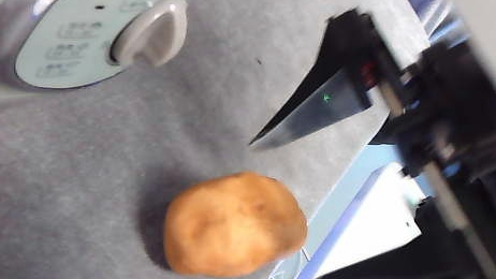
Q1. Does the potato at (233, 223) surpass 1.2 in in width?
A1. Yes

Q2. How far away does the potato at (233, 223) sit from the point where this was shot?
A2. 26 cm

